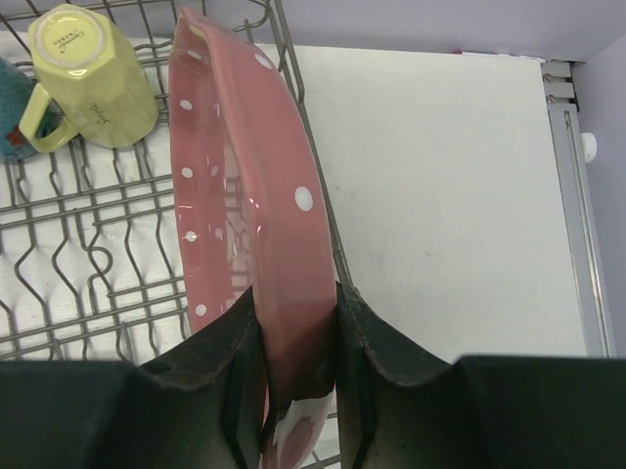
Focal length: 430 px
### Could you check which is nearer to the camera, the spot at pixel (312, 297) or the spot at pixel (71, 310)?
the spot at pixel (312, 297)

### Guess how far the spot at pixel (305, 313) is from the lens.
roughly 0.109 metres

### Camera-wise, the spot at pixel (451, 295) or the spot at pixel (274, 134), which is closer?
the spot at pixel (274, 134)

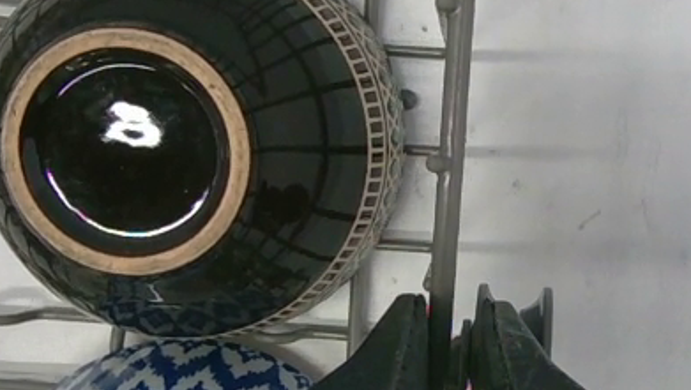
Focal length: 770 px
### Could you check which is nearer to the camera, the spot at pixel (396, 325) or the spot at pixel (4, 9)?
the spot at pixel (396, 325)

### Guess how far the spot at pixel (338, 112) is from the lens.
roughly 0.183 metres

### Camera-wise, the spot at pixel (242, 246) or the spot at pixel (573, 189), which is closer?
the spot at pixel (242, 246)

